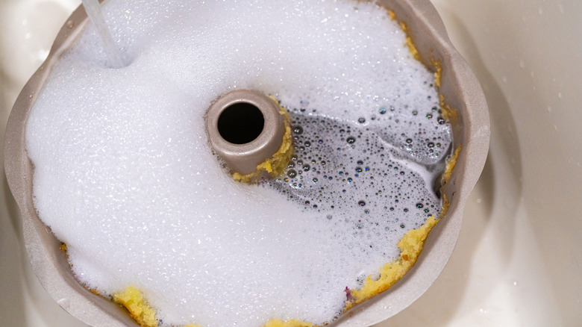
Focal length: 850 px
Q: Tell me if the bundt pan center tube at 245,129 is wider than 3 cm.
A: Yep
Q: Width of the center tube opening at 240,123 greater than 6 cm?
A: Nope
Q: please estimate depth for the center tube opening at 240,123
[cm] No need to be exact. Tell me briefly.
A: Close to 46 cm.
